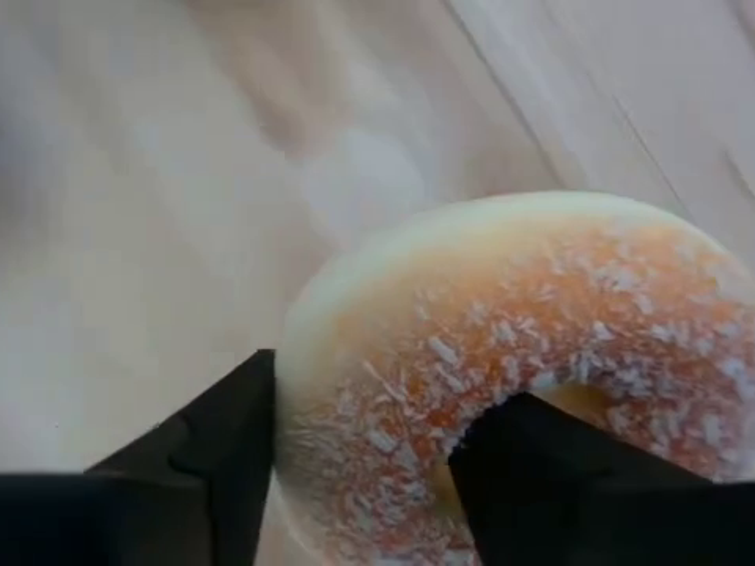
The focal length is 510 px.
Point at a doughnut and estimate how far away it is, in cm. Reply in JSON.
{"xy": [530, 354], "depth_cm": 7.7}
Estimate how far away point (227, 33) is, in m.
0.172
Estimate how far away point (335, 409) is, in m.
0.082
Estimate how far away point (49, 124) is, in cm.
17.5
